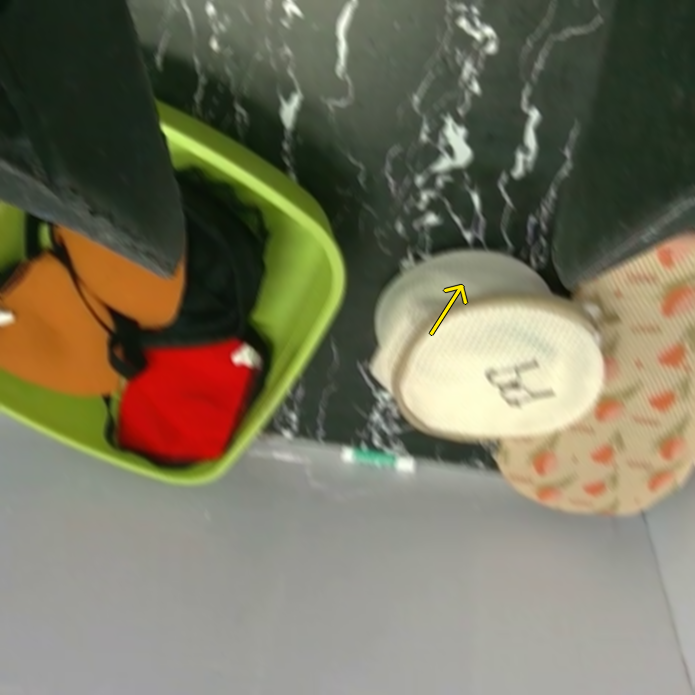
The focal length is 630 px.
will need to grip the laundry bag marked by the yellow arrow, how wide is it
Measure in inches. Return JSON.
{"estimate_in": 6}
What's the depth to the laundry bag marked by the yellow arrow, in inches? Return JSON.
{"estimate_in": 18}
